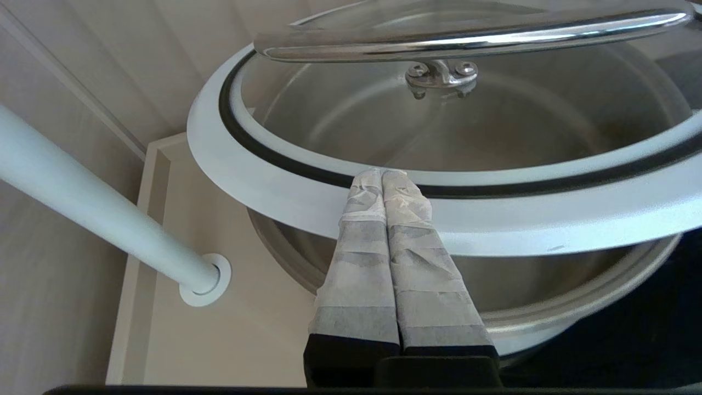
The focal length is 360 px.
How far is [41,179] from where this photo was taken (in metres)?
0.21

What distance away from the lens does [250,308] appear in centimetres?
35.1

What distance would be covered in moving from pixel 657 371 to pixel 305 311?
0.916 feet

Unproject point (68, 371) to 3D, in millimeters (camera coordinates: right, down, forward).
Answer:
(-254, 151, 318)

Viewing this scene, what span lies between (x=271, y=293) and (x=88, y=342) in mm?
183

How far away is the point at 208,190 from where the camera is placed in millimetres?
448

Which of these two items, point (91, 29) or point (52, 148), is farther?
point (91, 29)

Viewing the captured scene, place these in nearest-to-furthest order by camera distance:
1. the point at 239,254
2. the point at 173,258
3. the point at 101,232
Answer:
the point at 101,232
the point at 173,258
the point at 239,254

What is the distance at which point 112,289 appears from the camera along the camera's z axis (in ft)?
1.28

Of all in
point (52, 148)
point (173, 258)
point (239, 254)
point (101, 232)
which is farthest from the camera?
point (239, 254)

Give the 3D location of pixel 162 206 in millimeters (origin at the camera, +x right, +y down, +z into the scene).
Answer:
(-234, 5, 441)

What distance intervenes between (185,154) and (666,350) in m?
0.54

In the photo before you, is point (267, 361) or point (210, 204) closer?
point (267, 361)

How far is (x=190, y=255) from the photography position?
0.34 m

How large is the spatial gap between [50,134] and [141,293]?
190 mm

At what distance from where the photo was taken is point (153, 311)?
0.37 metres

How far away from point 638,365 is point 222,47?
1.576 feet

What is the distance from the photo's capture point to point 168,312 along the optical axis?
0.36 meters

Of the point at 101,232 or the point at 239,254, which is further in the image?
the point at 239,254

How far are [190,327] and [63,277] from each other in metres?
0.13

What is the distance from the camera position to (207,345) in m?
0.34

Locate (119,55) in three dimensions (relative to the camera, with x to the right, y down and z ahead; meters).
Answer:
(-0.251, -0.159, 0.384)

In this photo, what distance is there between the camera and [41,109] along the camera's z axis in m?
0.36
